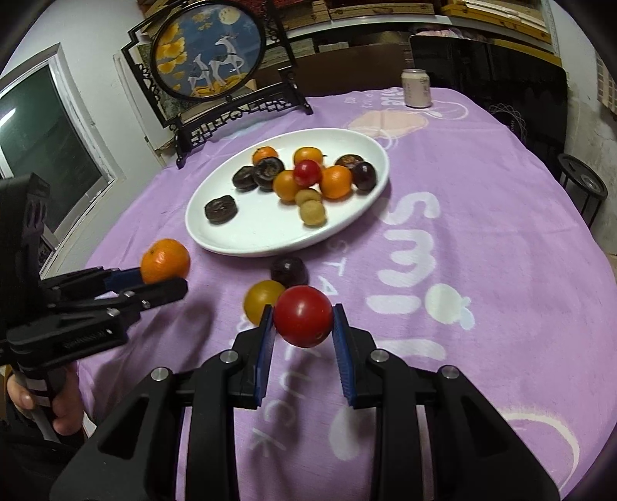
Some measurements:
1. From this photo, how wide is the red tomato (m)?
0.03 m
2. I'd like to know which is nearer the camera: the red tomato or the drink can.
the red tomato
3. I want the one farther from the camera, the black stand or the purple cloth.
the black stand
